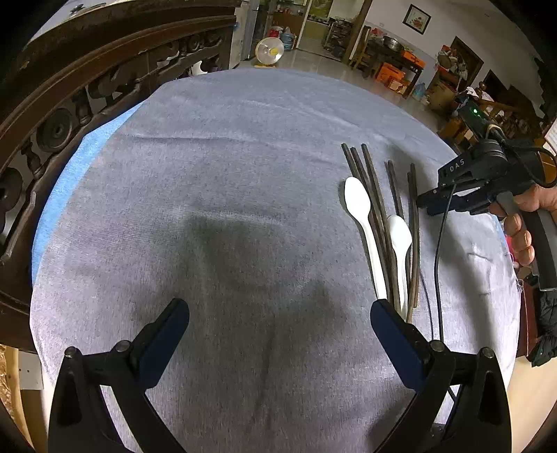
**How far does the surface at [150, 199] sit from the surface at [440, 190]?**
30.6 cm

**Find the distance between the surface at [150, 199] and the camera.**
14.9 cm

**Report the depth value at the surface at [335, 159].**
21.6 cm

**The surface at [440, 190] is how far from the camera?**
19.8 cm

